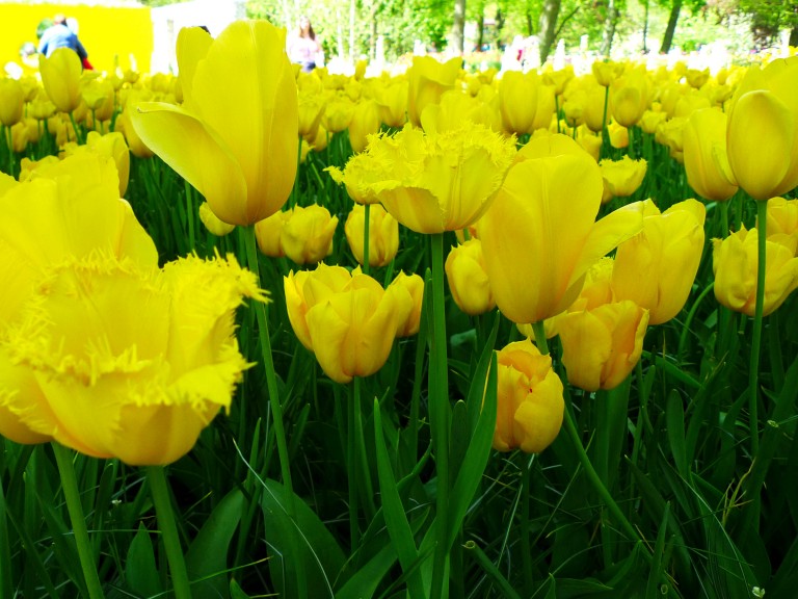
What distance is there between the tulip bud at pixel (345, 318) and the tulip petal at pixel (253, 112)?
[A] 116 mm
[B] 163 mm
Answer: [A] 116 mm
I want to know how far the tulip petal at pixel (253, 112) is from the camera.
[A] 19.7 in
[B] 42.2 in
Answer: [A] 19.7 in
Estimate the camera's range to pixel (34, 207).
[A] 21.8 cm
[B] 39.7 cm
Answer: [B] 39.7 cm
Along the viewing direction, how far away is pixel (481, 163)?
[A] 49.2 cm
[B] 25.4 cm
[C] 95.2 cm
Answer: [A] 49.2 cm
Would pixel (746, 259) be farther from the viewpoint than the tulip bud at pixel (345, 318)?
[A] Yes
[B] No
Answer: [A] Yes
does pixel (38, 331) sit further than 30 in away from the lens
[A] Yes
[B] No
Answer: [B] No
